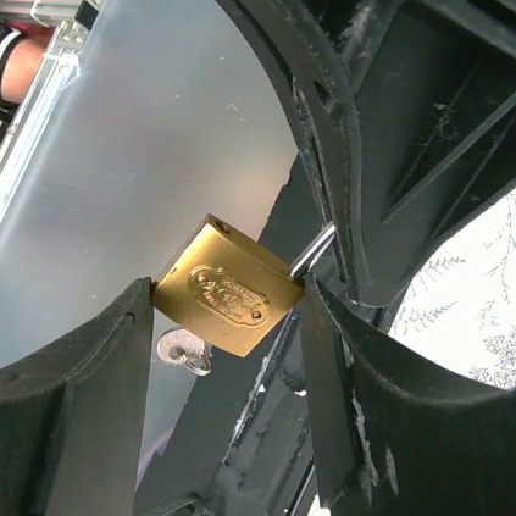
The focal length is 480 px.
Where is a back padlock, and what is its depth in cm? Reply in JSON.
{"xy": [227, 289], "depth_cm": 13.6}
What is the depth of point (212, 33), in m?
0.522
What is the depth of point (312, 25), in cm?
7.8
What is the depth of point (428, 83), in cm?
10.3
